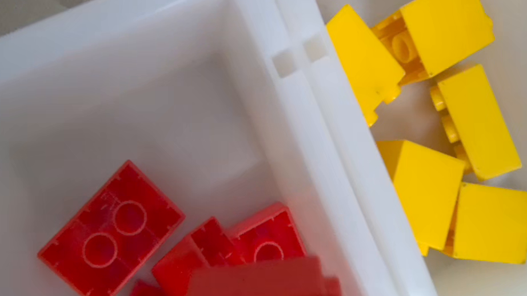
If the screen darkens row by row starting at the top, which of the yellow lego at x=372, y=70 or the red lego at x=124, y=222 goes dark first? The yellow lego.
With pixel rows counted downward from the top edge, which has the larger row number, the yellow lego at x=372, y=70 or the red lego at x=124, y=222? The red lego.
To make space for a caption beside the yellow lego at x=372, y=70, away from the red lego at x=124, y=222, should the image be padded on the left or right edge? Right.
